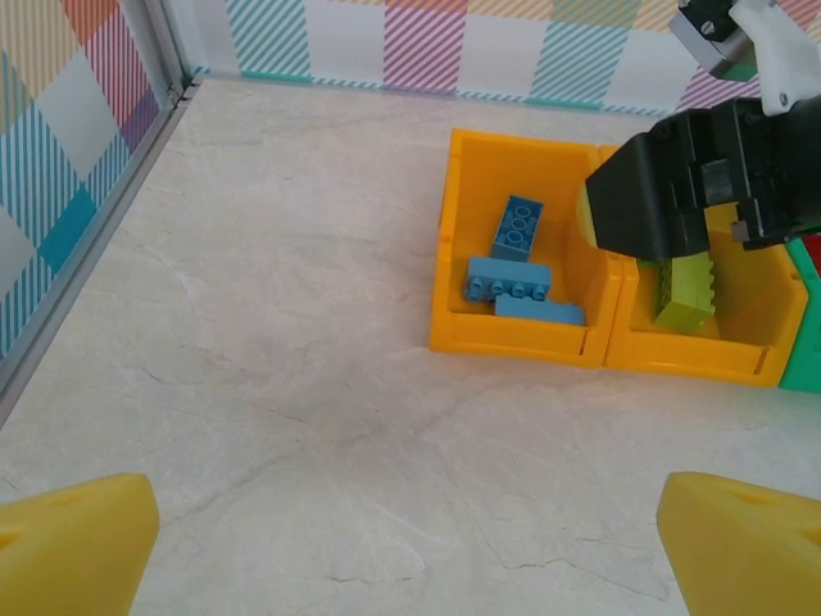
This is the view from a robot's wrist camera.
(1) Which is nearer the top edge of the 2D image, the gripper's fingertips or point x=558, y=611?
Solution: The gripper's fingertips
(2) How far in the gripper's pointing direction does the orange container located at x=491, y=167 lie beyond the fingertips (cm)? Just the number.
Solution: 36.3
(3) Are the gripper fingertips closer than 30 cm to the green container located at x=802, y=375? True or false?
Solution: False
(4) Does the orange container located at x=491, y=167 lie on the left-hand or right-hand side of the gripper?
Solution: right
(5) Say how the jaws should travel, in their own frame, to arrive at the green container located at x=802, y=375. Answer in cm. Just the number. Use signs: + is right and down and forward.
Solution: [26.9, 11.5, 21.4]
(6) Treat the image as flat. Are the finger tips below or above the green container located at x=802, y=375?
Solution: Below
